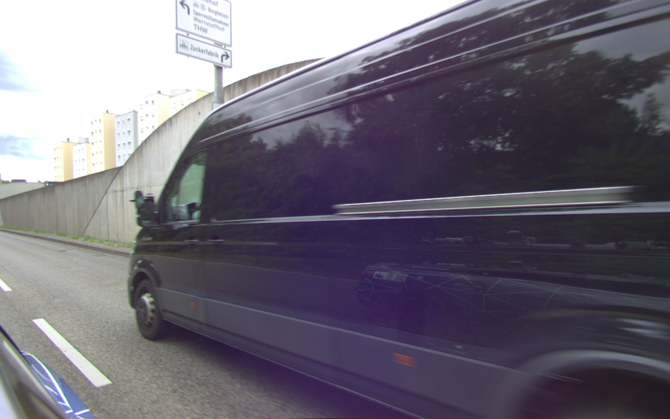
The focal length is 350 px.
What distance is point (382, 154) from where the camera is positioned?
6.72 feet

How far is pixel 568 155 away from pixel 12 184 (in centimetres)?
9351

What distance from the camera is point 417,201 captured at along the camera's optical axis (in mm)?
1853

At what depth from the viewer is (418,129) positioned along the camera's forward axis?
187cm

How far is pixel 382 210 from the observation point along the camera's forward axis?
1992 mm

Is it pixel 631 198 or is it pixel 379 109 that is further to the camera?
pixel 379 109

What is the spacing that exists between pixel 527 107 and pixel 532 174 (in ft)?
1.07

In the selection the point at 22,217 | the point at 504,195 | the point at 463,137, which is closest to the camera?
the point at 504,195

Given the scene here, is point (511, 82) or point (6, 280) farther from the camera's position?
point (6, 280)

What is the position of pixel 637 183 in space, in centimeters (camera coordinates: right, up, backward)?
(110, 9, -125)

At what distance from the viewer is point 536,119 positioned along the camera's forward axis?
151 cm

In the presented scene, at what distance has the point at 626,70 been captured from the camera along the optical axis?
1330 mm

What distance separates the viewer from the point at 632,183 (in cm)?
126

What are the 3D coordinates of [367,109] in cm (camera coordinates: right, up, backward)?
(23, 59, -212)

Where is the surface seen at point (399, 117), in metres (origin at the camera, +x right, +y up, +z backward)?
(0.40, 0.50, -1.97)

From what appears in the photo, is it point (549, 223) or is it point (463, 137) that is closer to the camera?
point (549, 223)

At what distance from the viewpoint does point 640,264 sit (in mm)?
1282

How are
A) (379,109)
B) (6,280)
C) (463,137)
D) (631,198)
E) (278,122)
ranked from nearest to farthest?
(631,198) → (463,137) → (379,109) → (278,122) → (6,280)

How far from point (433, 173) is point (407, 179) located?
143 mm

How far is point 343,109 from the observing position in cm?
225

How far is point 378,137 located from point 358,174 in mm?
247

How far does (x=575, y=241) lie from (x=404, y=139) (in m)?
0.95

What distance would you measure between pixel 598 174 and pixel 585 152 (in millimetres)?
108
